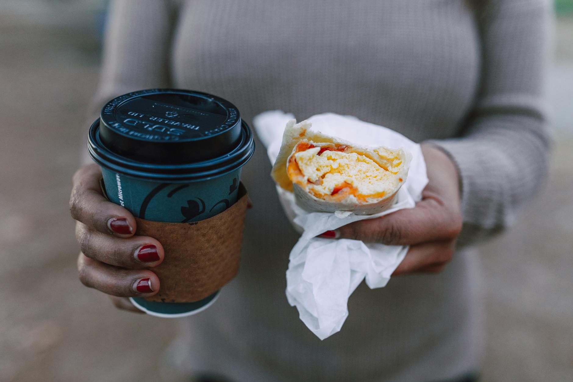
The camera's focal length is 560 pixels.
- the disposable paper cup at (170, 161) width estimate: 7.9 cm
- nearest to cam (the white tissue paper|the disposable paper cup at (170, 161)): the disposable paper cup
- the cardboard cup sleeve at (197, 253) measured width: 7.8 cm
